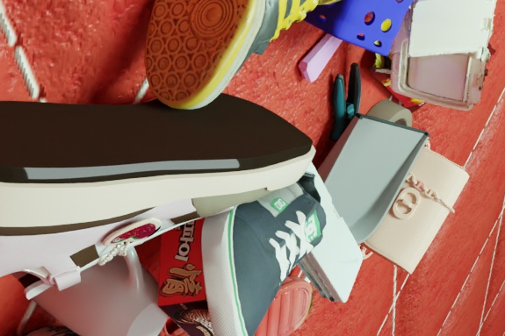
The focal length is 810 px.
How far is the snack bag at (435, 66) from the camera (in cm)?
97.9
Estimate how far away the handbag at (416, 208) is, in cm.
111.9
